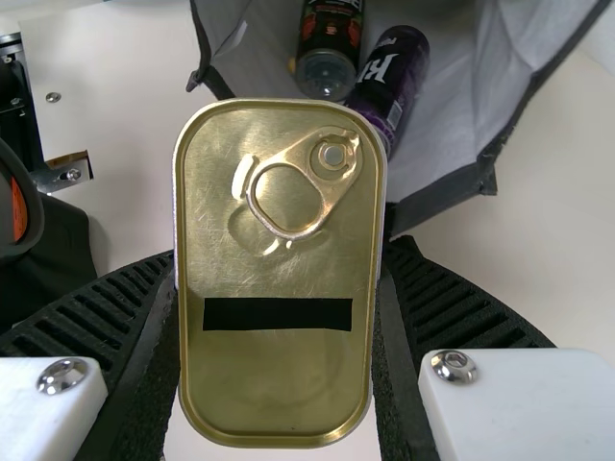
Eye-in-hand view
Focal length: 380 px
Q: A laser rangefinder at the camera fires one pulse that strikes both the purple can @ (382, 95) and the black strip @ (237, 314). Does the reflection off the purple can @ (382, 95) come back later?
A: yes
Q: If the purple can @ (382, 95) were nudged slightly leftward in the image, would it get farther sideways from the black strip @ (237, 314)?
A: no
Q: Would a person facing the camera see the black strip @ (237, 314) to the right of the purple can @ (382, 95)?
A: yes
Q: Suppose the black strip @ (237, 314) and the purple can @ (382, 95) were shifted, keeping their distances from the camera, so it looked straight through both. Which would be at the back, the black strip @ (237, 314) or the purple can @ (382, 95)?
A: the purple can
